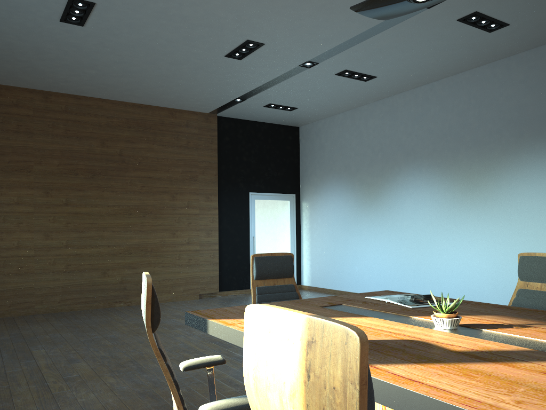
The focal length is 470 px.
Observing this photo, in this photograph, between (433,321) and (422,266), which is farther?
(422,266)

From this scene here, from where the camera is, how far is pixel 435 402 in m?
1.36

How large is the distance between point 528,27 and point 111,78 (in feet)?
19.1

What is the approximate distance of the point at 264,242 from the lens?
33.8 feet

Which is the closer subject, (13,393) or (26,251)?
(13,393)

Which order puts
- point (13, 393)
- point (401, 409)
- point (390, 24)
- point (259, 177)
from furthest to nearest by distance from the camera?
point (259, 177), point (390, 24), point (13, 393), point (401, 409)

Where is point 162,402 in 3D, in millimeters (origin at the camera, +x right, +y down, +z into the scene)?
(-841, 1341, 3606)

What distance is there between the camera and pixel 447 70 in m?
7.14

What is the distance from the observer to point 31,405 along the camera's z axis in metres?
3.57

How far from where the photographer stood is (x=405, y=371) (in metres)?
1.63

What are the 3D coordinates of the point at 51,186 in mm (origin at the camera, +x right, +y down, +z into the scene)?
(-3717, -684, 7926)

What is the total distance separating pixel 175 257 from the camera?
908cm

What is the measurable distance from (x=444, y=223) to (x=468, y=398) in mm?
6553

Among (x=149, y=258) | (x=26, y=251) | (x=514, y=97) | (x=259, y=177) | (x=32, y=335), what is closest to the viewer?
(x=32, y=335)

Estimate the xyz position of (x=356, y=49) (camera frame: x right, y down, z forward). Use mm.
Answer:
(1114, -2359, 6306)

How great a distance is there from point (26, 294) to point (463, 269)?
6963mm

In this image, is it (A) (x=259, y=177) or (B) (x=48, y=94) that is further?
(A) (x=259, y=177)

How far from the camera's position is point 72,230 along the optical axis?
26.5 feet

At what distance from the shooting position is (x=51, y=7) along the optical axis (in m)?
5.03

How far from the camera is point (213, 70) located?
23.1 feet

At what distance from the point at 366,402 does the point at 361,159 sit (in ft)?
28.3

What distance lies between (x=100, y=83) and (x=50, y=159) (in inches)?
61.4

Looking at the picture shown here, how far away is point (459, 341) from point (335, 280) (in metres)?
7.75
